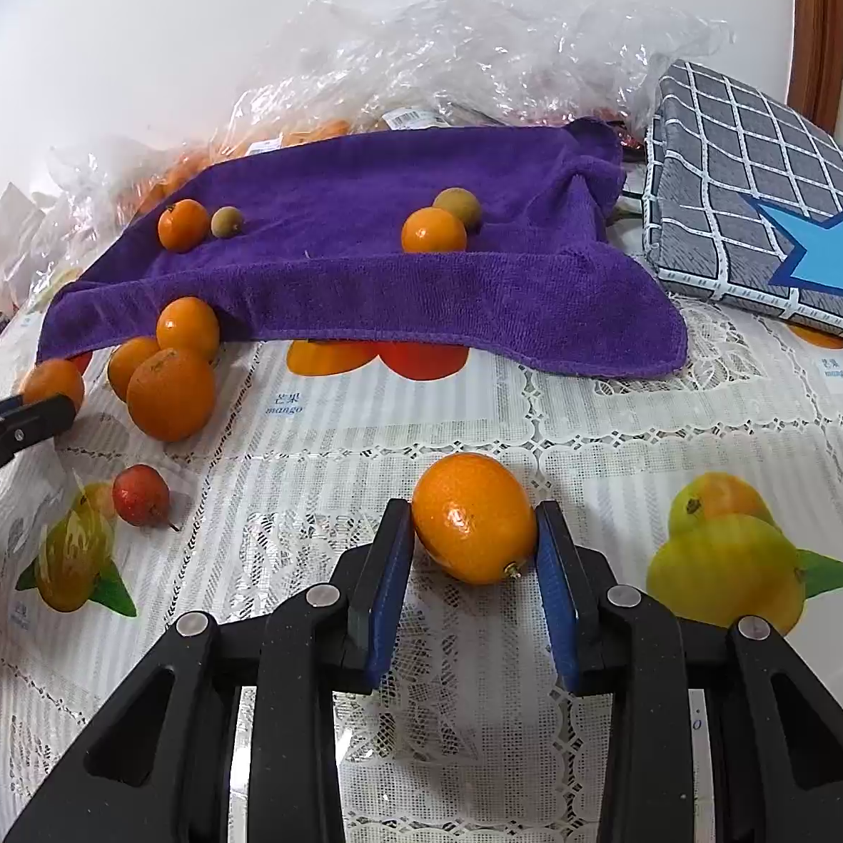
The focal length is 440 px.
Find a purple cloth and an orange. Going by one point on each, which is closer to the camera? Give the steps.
Purple cloth: at (537, 290), depth ≈ 15.2 cm
Orange: at (474, 519), depth ≈ 10.2 cm
Comparison: 10.2 < 15.2
Closer to the camera: orange
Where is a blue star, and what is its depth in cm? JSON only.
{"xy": [823, 268], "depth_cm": 17.7}
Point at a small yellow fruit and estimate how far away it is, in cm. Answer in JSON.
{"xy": [736, 567], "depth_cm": 10.9}
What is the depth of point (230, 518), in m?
0.133
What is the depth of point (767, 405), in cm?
14.7
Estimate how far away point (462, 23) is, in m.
0.300
